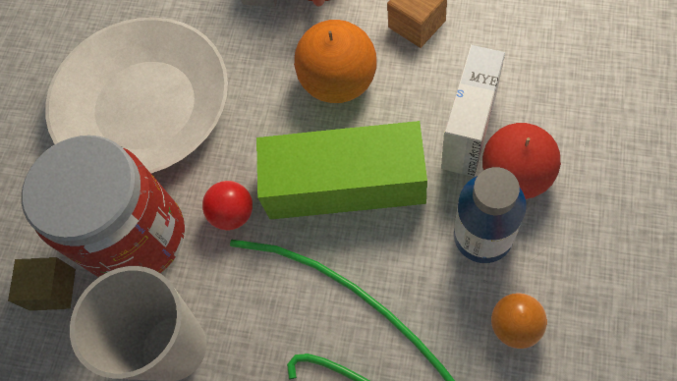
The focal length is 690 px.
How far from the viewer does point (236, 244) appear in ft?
1.84

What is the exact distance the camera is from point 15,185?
608 mm

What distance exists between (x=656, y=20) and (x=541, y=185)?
8.58 inches

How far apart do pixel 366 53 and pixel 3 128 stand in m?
0.33

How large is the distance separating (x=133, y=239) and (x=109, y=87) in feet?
0.65

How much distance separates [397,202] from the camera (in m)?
0.56

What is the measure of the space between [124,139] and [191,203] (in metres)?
0.09

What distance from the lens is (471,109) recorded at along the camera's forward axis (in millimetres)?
519

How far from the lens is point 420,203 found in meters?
0.56

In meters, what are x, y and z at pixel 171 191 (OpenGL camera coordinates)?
(-0.140, -0.001, -0.591)

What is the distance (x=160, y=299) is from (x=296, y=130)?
0.18m

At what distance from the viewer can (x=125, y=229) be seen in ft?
1.58

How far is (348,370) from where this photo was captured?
0.51 m

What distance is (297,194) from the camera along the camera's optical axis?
1.733ft

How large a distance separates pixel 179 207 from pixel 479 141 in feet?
0.83

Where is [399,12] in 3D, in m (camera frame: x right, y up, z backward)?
(0.053, 0.154, -0.597)

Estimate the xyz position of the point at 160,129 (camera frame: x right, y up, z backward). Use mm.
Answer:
(-154, 53, -611)

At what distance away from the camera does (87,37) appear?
63.3cm
